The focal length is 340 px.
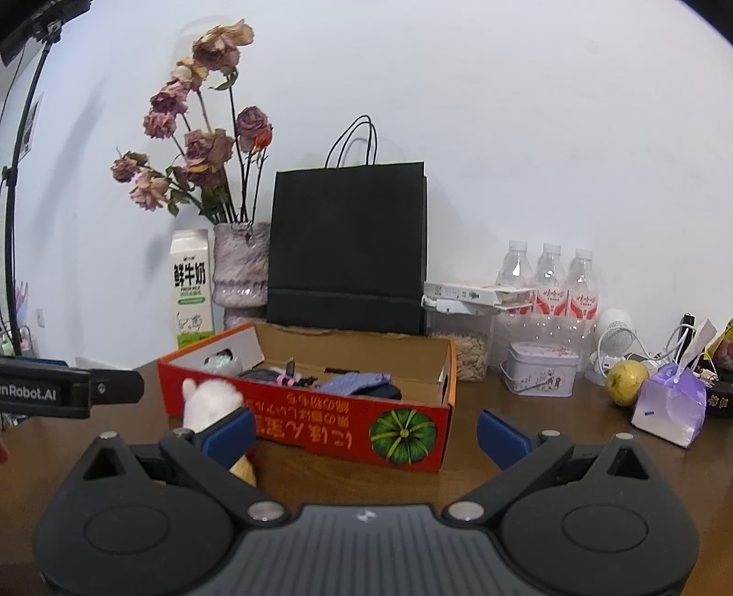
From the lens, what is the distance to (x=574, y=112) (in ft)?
1.471

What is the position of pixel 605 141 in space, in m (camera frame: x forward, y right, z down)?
(0.446, 0.444, -0.353)

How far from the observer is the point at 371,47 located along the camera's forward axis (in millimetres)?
506

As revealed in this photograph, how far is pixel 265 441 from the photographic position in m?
0.326

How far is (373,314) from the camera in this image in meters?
0.509

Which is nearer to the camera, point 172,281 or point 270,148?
point 172,281

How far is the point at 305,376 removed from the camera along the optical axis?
1.706ft

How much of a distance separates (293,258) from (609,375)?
525 mm

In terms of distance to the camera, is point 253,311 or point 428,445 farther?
point 253,311

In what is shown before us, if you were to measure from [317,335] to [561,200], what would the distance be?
0.486 m

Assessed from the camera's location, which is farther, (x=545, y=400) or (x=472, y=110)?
(x=472, y=110)

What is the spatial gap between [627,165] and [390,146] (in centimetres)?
46.2

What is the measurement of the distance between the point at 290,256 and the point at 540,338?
432mm

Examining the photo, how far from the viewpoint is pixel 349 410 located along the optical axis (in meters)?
0.289

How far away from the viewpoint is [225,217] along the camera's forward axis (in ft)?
1.770

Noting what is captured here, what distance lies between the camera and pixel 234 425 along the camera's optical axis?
0.364ft

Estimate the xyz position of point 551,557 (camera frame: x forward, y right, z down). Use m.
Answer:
(0.040, 0.029, 0.036)
